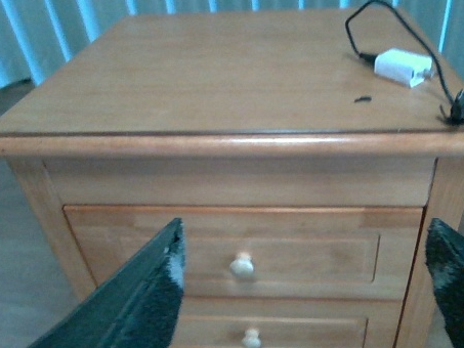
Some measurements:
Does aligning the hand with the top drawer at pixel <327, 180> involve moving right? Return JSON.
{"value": true}
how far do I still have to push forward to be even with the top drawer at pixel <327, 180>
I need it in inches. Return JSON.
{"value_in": 9.3}
